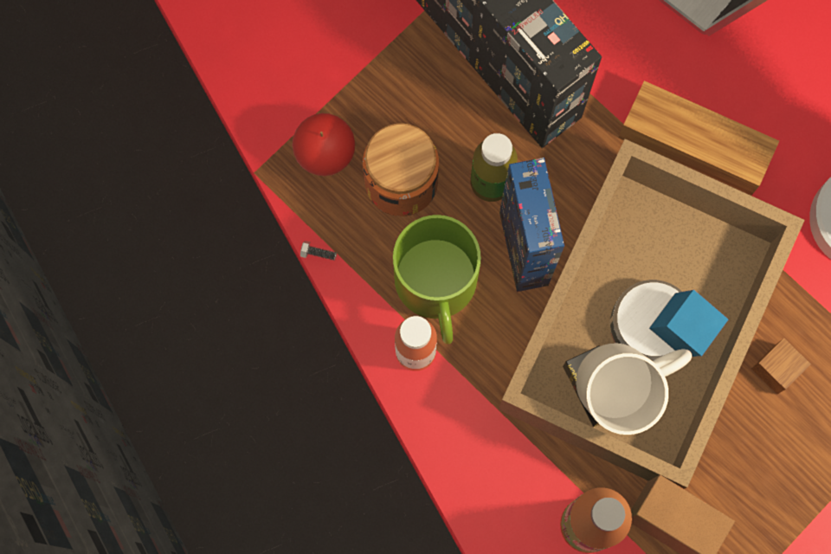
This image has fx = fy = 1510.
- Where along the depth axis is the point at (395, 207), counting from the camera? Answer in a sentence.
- It's roughly 1.58 metres from the lens.
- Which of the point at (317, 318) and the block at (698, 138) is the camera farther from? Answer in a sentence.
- The point at (317, 318), it's more distant.
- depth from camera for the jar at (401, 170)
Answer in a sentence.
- That's 1.53 metres.
